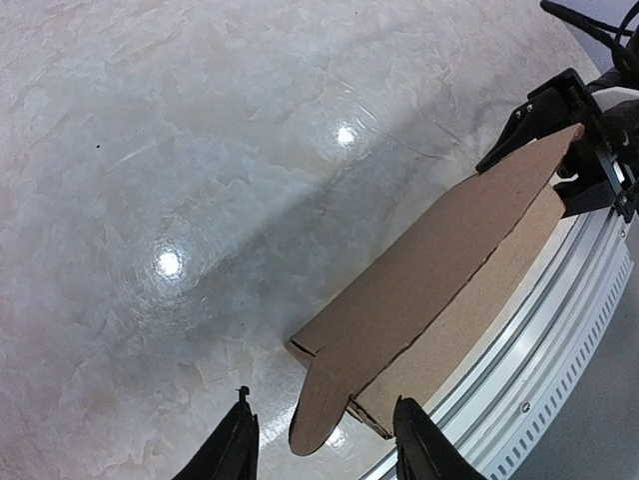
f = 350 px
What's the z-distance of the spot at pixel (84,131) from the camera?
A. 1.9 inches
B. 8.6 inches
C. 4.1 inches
B.
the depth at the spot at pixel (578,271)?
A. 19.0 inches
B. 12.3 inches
B.
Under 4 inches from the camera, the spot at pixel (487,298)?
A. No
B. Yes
A.
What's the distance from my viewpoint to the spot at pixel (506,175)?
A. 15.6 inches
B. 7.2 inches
B.
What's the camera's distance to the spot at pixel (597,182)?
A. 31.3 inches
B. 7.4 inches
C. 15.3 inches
B.
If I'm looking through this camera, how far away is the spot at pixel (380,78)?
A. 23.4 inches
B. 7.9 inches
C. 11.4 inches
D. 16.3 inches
C.
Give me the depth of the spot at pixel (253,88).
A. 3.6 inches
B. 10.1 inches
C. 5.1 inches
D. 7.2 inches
B.
